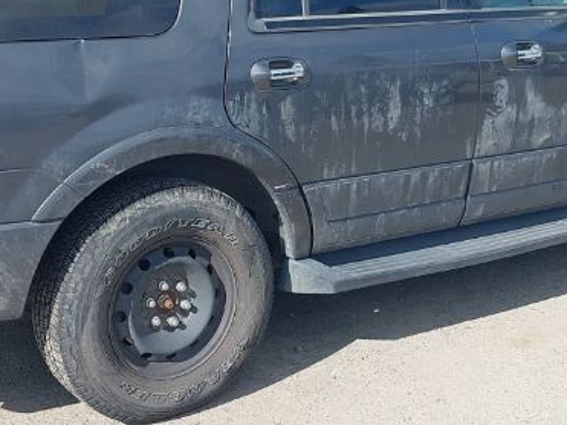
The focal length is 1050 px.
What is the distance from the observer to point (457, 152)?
4345 millimetres

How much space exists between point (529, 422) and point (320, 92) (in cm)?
141

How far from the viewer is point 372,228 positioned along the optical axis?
4.22 meters

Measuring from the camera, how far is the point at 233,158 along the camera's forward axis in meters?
3.71

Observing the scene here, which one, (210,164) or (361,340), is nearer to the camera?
(210,164)

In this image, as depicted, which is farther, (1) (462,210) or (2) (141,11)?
(1) (462,210)

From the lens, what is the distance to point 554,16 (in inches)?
181

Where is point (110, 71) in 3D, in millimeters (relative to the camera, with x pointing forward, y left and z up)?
(3429, 572, 468)

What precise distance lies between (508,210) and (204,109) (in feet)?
5.48

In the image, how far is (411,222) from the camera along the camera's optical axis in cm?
434

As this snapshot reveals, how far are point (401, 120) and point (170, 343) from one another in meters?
1.25

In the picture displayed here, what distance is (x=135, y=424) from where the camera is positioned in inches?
149

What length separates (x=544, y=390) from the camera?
411 centimetres

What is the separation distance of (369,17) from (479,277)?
70.5 inches

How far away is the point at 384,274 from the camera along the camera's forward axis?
4128 millimetres

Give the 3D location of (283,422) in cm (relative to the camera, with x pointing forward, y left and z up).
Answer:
(384, 0, -76)

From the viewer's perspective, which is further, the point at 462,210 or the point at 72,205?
the point at 462,210

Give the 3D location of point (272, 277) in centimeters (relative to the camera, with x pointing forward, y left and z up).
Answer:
(400, 4, -24)

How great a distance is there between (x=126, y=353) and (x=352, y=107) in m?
1.24

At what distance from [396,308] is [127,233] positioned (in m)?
1.78

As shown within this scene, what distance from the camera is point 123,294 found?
3.69 metres
